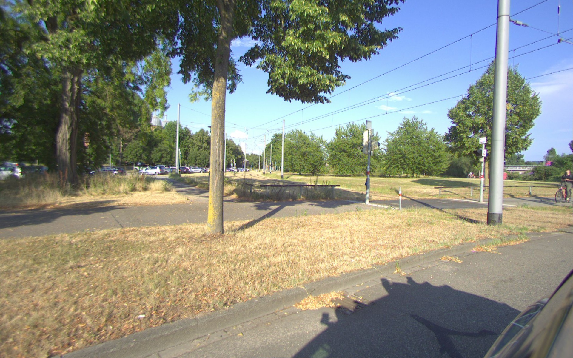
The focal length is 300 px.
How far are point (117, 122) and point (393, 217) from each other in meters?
17.2

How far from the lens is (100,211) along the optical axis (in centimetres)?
845

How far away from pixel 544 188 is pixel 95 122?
34199 mm

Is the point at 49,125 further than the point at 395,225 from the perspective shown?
Yes

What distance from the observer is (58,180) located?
10881 millimetres

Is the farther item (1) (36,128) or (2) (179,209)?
(1) (36,128)

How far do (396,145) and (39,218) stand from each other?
46762 mm

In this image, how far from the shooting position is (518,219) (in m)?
9.99

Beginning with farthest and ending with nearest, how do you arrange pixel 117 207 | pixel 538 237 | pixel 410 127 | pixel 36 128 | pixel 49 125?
1. pixel 410 127
2. pixel 36 128
3. pixel 49 125
4. pixel 117 207
5. pixel 538 237

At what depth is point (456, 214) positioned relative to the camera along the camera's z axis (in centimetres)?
1058

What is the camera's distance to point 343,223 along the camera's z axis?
26.2 ft

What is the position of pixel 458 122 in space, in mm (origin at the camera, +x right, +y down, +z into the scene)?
(13008, -3806, 21944)

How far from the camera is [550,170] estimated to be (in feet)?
226

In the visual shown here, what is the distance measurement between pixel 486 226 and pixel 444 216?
5.79ft

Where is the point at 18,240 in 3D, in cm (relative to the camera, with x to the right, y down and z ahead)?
(-473, 112, 531)

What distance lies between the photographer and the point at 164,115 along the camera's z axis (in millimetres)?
11083

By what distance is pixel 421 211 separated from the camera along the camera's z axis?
34.3 ft

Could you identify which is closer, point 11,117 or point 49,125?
point 49,125

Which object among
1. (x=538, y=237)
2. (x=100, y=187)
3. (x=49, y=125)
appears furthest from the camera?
(x=49, y=125)

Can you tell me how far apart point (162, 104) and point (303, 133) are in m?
45.8

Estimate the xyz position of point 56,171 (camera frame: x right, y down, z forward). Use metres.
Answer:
(-9.71, -0.16, 12.71)

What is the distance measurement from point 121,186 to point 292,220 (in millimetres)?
9190

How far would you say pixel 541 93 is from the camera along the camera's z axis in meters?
20.7
